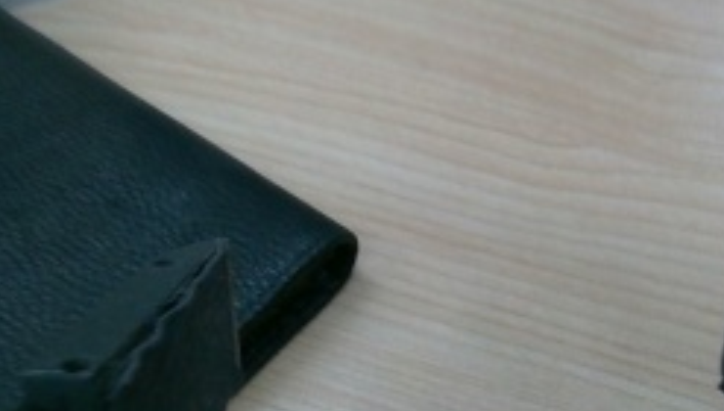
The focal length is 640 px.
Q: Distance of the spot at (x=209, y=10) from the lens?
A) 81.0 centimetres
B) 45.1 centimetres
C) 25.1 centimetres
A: C)
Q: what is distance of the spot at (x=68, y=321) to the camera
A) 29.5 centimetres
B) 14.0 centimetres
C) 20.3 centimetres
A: B)
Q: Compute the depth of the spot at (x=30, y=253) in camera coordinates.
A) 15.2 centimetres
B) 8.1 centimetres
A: A)
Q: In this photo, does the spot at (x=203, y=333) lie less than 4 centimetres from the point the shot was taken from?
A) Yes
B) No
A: B)
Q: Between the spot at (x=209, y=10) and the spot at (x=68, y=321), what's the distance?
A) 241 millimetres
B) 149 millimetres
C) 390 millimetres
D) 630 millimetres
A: B)
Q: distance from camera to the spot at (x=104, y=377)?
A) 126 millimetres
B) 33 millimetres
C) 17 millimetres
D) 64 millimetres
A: D)
